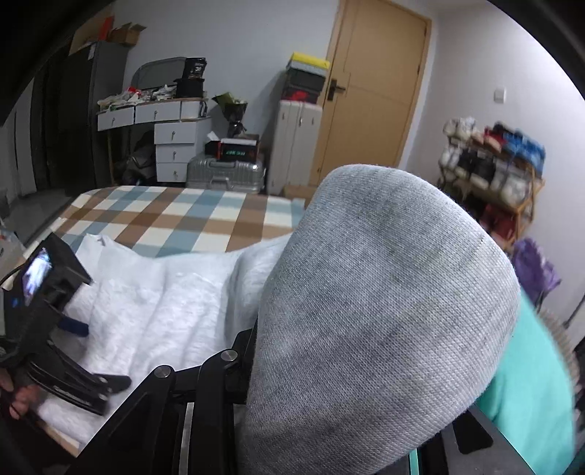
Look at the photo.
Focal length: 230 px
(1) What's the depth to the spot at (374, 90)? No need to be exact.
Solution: approx. 1.4 metres
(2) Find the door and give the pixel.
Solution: (377, 91)
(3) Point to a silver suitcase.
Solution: (223, 175)
